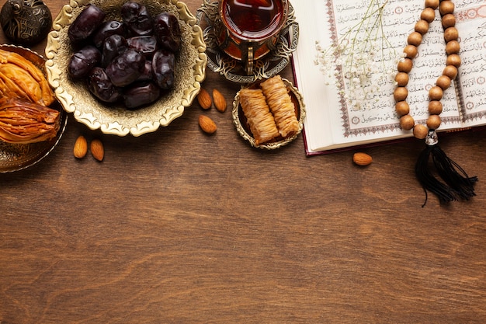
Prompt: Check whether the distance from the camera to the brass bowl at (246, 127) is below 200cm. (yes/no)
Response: Yes

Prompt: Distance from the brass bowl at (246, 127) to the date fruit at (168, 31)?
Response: Approximately 134mm

